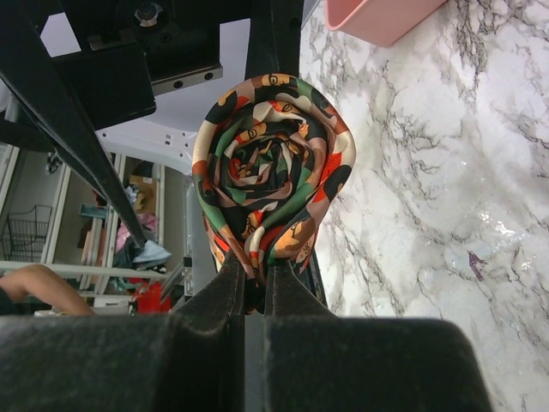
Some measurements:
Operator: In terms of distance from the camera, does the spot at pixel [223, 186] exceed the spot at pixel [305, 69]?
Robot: no
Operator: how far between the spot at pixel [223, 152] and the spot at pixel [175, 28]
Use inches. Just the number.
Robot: 3.4
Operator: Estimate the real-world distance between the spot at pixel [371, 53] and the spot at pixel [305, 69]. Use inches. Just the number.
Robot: 6.5
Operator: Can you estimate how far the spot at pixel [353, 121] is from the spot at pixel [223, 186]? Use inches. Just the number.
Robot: 14.8
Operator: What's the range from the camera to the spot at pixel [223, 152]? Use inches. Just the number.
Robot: 5.2
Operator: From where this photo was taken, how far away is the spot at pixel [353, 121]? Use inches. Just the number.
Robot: 18.3
